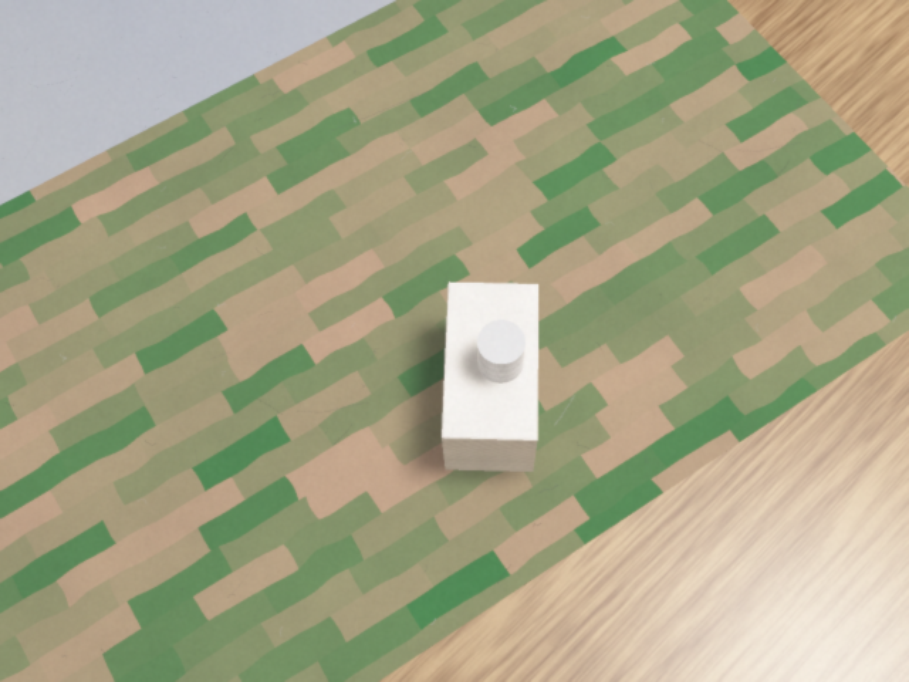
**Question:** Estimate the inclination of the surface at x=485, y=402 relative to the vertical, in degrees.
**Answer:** around 90°

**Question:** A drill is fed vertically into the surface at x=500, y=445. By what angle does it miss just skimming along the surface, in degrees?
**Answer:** around 1°

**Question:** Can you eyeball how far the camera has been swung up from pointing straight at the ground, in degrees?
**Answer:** around 24°

